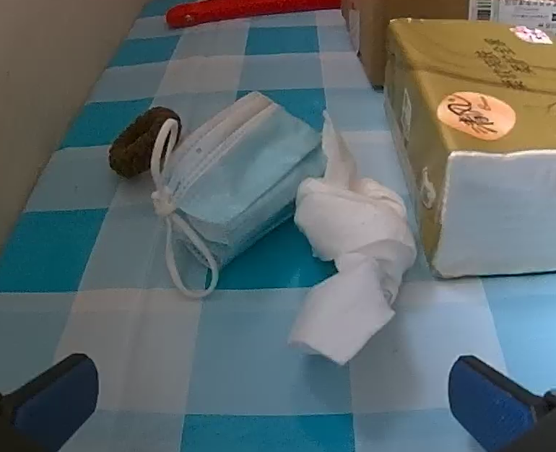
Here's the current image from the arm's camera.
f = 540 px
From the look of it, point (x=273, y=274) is twenty-two centimetres from the camera.
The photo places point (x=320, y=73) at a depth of thirty-six centimetres.
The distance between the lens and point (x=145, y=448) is sixteen centimetres.
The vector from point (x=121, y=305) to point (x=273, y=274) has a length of six centimetres.
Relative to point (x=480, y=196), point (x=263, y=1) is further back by twenty-six centimetres.
